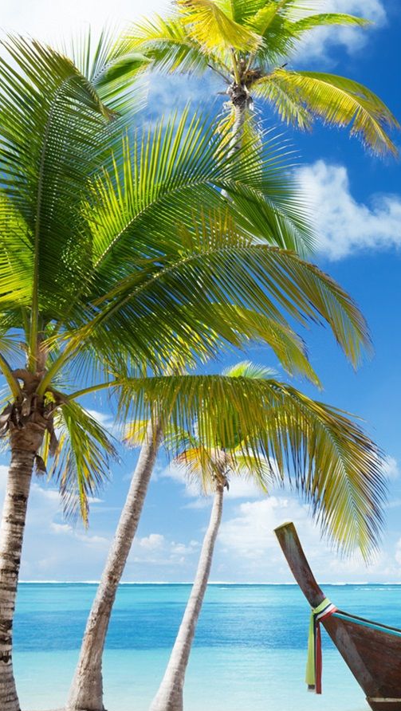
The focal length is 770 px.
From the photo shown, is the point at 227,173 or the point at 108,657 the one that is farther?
the point at 108,657

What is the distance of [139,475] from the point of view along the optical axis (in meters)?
9.14

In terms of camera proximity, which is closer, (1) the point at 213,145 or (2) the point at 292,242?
(1) the point at 213,145

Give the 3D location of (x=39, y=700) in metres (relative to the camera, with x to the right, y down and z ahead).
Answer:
(-3.43, 7.34, 16.57)

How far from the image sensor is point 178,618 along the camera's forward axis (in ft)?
180

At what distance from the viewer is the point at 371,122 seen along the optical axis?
430 inches

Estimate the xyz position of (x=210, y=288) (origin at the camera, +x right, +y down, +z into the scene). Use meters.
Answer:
(0.08, -0.49, 5.66)

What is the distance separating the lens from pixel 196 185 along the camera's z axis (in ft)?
19.3

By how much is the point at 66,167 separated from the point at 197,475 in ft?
27.7

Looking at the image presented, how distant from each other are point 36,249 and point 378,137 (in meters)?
7.03

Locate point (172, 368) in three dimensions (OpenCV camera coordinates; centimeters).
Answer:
(-22, 10, 613)

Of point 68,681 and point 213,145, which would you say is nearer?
point 213,145

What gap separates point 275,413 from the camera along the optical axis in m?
5.71

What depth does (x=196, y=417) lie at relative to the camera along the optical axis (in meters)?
5.76

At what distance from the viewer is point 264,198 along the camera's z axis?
6815 mm

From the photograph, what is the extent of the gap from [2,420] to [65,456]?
130 inches

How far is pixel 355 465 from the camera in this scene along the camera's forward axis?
19.0 ft

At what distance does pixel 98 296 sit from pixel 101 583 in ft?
13.2

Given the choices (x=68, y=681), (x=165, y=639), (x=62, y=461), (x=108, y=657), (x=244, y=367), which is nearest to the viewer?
(x=62, y=461)

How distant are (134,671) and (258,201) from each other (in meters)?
21.0

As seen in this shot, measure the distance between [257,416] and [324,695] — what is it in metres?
15.0

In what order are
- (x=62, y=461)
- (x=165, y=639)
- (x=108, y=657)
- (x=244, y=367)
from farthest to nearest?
1. (x=165, y=639)
2. (x=108, y=657)
3. (x=244, y=367)
4. (x=62, y=461)

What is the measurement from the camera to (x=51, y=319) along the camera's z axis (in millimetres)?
6158
